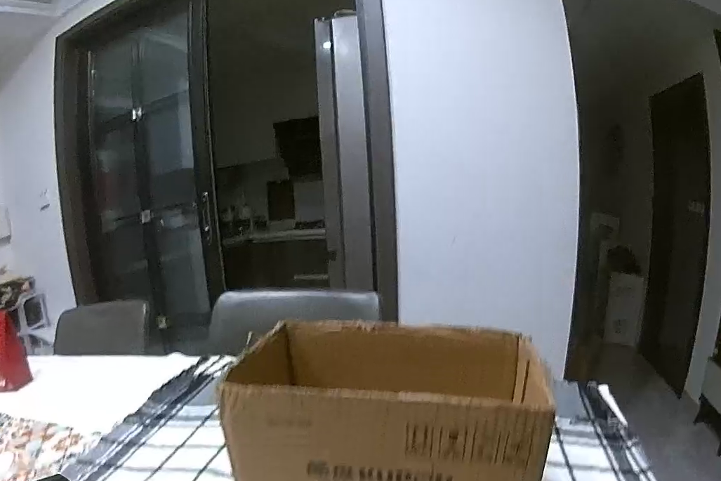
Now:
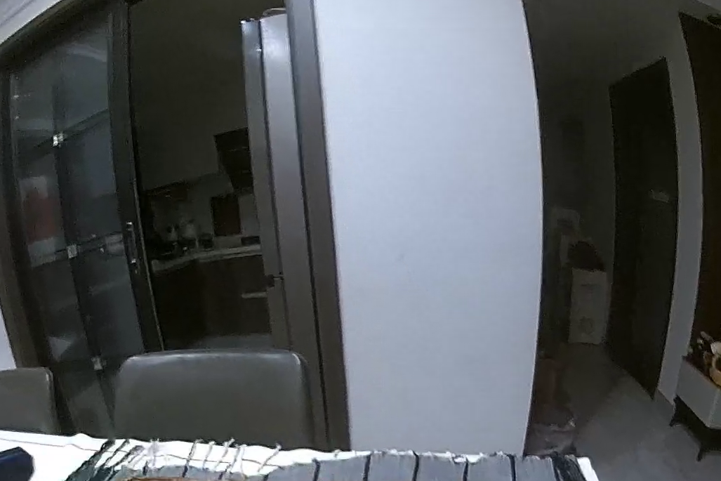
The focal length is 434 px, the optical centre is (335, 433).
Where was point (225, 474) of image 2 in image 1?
hidden
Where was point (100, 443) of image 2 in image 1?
[195, 359]
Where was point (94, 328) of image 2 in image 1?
[161, 290]
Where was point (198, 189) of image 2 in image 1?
[253, 174]
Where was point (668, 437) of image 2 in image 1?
[691, 433]
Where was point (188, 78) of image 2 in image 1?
[249, 68]
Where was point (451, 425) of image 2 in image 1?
hidden
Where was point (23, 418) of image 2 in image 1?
[112, 346]
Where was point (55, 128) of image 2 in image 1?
[133, 104]
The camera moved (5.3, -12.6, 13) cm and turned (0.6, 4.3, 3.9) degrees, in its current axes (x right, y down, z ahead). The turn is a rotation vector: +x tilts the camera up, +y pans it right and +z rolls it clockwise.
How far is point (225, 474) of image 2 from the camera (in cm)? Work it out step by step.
Same point in image 1: hidden, so can't triangulate
Depth ≈ 54.1 cm
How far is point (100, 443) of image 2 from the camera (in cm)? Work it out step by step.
Same point in image 1: (195, 359)
Lens distortion: too large to triangulate
Depth ≈ 64.0 cm
